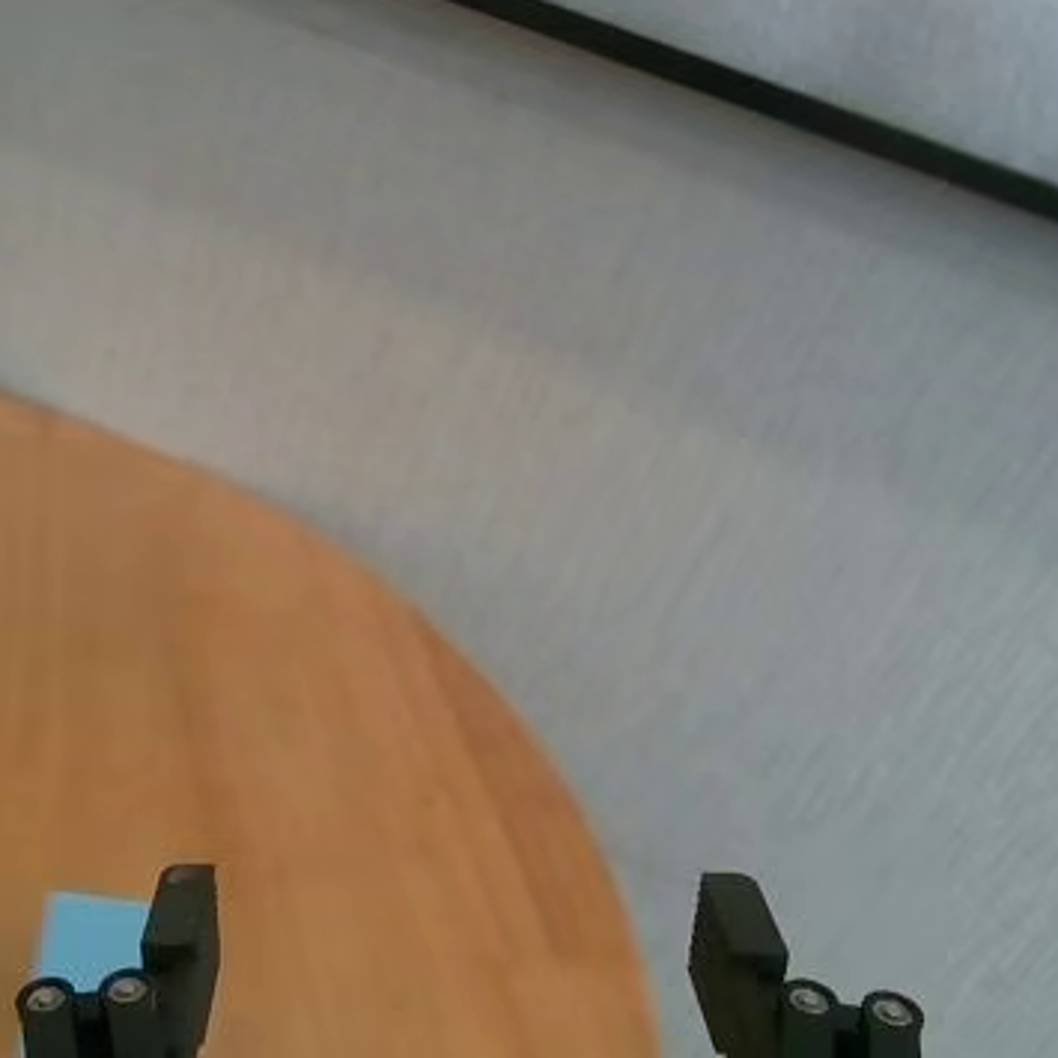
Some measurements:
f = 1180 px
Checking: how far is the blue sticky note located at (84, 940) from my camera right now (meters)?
0.283
